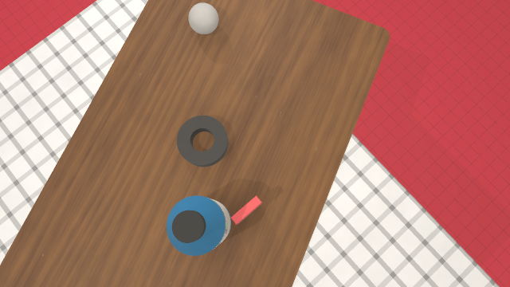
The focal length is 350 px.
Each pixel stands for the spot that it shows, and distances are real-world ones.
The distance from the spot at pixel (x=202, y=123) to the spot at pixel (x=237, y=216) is 0.140 metres.
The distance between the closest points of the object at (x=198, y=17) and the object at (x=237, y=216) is 0.242 metres.
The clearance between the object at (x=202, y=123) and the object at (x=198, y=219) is 0.044 metres.
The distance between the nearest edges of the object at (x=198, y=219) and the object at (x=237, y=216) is 0.004 metres.
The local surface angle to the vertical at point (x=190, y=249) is 33°.
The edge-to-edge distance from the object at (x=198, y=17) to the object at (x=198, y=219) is 0.233 metres.
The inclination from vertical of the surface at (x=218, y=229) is 33°.
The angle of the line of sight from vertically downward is 12°.
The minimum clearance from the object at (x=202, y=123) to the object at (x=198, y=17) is 0.121 metres.
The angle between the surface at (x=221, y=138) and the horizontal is 1°.
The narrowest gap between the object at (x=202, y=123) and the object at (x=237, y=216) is 0.071 metres.
